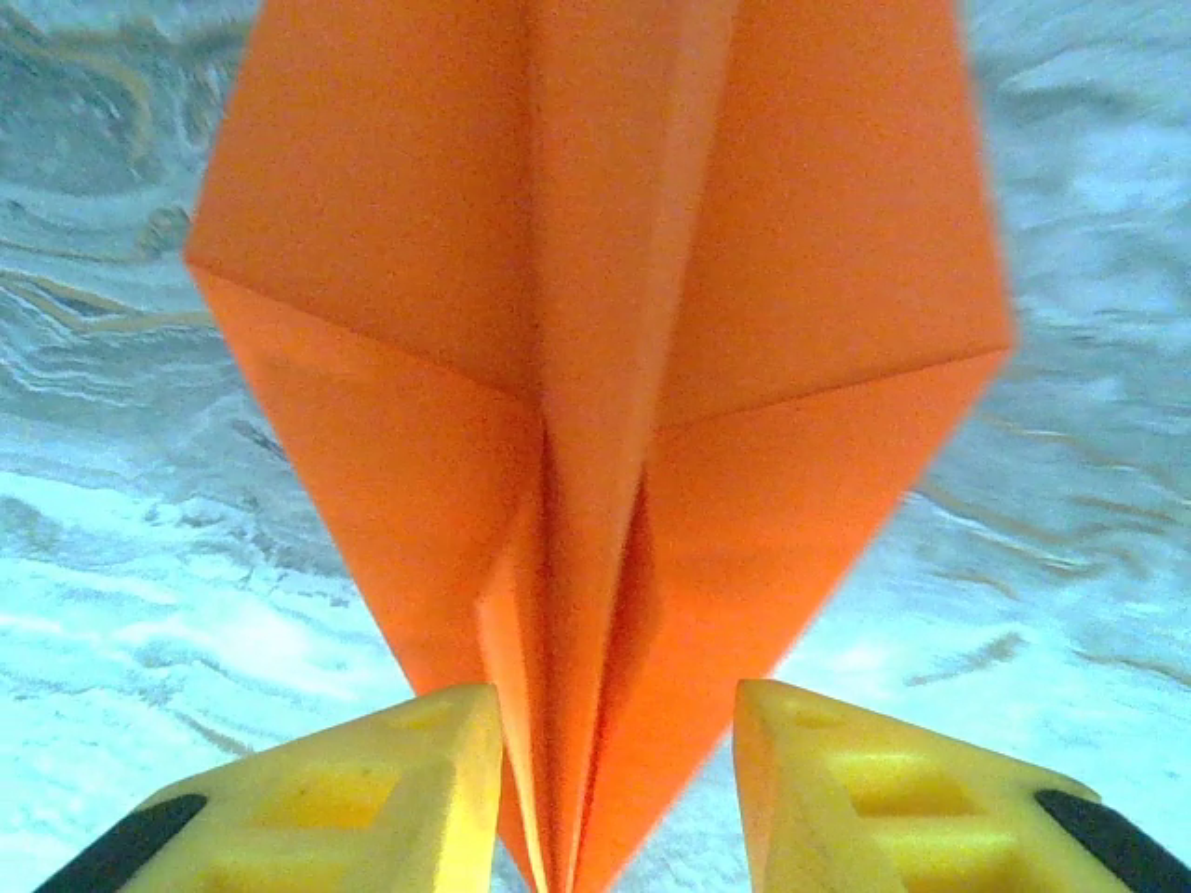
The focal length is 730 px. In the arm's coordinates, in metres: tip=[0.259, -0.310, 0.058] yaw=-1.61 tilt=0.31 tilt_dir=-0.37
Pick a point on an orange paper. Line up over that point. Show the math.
Orange paper: pixel (605, 298)
Spot straight below the gripper: (608, 688)
Error right in the image ≈ -0.001 m
Error up in the image ≈ 0.053 m
Image right, in the arm's axes = (cos(yaw), sin(yaw)) = (cos(-1.61), sin(-1.61)) = (-0.039, -0.999)
Image up, in the arm's axes = (-sin(yaw), cos(yaw)) = (0.999, -0.039)
Move = error right × image right + error up × image up = -0.001 × (-0.039, -0.999) + 0.053 × (0.999, -0.039) = (0.053, -0.001) m
Target = tip + move = (0.259, -0.310) + (0.053, -0.001) = (0.312, -0.311) m
Length of the move = √(0.053² + (-0.001)²) = 0.053 m
Lined up to begin with (within 0.02 m)? 0.053 ≥ 0.02, so no
